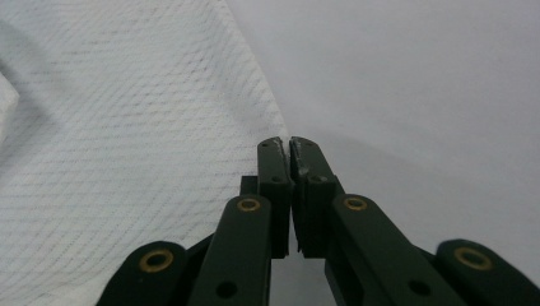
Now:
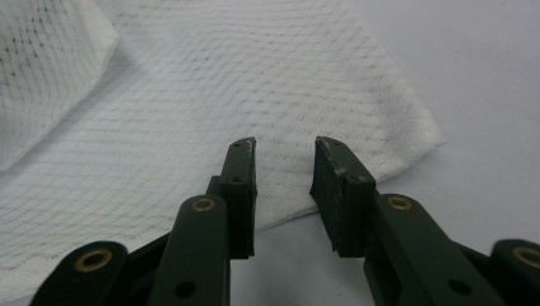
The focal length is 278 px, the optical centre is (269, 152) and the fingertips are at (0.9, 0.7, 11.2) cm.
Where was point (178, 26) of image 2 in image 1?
[98, 70]
